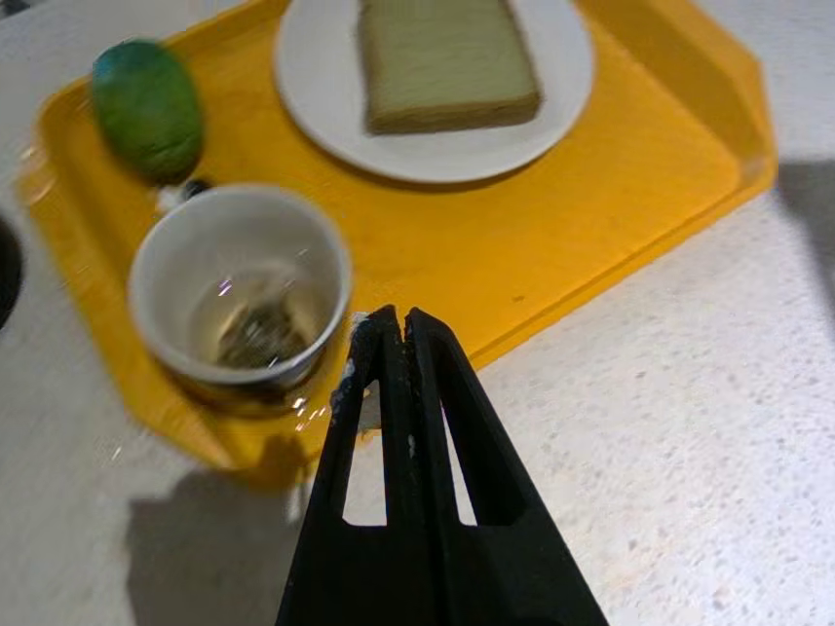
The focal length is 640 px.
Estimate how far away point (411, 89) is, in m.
0.401
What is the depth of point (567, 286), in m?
0.390
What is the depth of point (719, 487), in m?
0.359
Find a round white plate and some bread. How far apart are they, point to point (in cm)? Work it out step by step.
Round white plate: pixel (447, 157), depth ≈ 40.5 cm
Bread: pixel (447, 66), depth ≈ 40.6 cm
Gap in the image plane ≈ 5.9 cm
Depth gap = 40.6 − 40.5 = 0.1 cm
Distance = √(gap in the image plane² + depth gap²) = √(5.9² + 0.1²) = 5.9 cm
